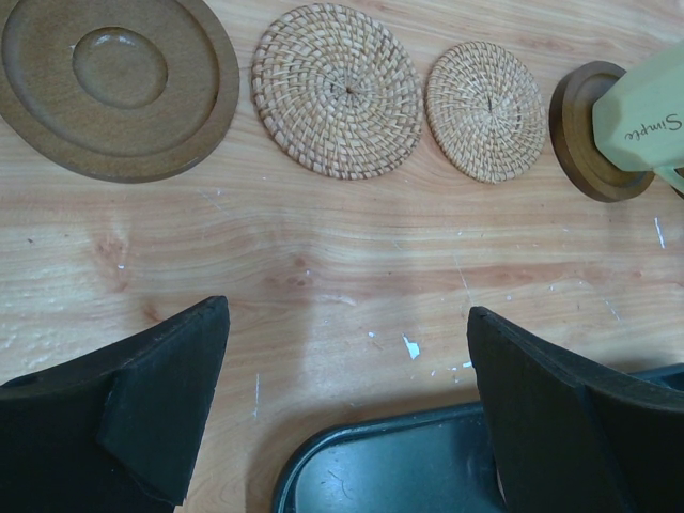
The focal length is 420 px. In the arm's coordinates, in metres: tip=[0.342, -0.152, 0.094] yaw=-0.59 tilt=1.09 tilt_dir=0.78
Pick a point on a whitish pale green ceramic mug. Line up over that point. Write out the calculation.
Whitish pale green ceramic mug: at (637, 118)
Where the gripper would land: (292, 318)
Offset right in the picture ≈ 0.210 m
Offset up in the picture ≈ 0.136 m
Picture right, in the arm's axes = (cos(yaw), sin(yaw)) = (cos(-0.59), sin(-0.59)) = (0.831, -0.556)
Picture up, in the arm's axes = (-sin(yaw), cos(yaw)) = (0.556, 0.831)
Move = offset right * picture right + offset up * picture up = 0.210 * (0.831, -0.556) + 0.136 * (0.556, 0.831) = (0.250, -0.004) m
New position = tip + move = (0.342, -0.152) + (0.250, -0.004) = (0.592, -0.156) m
Length of the move = sqrt(0.250^2 + (-0.004)^2) = 0.250 m
Lined up before the move (within 0.02 m)? 0.250 >= 0.02, so no
